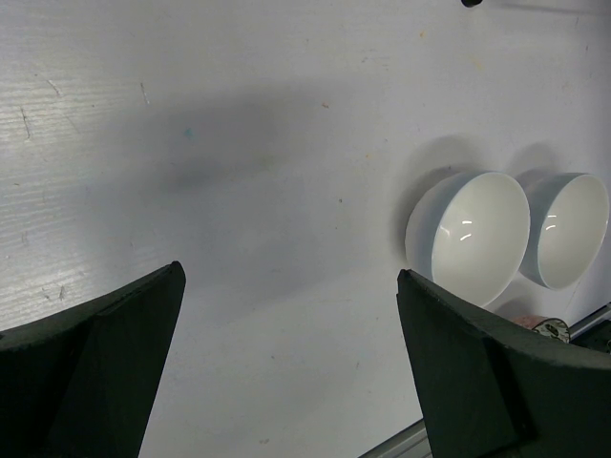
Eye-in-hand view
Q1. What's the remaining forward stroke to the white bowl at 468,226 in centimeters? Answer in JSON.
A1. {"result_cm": 14.8}

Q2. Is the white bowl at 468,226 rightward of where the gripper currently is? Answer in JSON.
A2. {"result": true}

